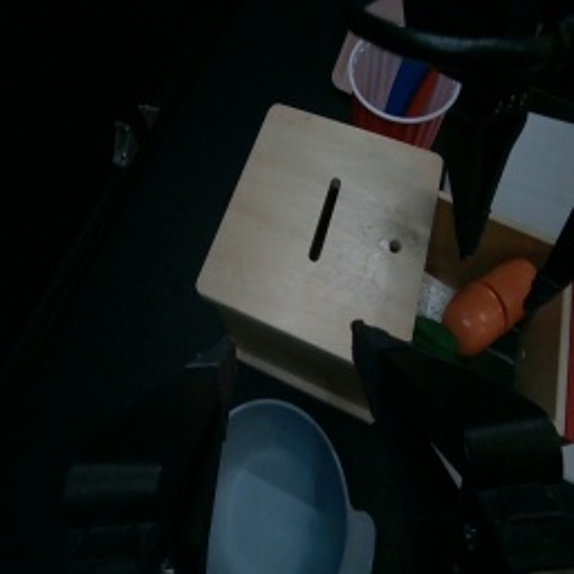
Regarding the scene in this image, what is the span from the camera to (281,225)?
0.260 metres

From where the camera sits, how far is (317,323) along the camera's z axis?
234 millimetres

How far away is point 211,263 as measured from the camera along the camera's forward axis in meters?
0.254

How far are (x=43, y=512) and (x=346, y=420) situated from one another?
0.907 feet

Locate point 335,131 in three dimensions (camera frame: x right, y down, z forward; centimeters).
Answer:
(3.8, -9.7, 28.6)

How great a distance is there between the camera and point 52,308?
1.205 feet

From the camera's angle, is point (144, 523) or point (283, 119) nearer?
point (144, 523)

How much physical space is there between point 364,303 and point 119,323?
26.0 cm

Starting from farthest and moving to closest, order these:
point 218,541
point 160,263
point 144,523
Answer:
point 160,263 > point 218,541 > point 144,523

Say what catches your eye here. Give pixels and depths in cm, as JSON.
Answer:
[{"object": "small wooden box", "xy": [326, 225], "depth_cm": 26.8}]

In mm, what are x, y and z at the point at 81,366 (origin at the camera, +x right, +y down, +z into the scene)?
(-208, 58, 351)

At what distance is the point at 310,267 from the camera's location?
9.73 inches

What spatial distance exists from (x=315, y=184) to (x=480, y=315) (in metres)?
0.146

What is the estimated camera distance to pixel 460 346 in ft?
0.901

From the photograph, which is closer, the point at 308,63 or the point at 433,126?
the point at 433,126

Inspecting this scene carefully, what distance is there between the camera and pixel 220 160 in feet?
1.394

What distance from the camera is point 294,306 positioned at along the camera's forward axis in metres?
0.239

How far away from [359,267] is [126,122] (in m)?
0.335
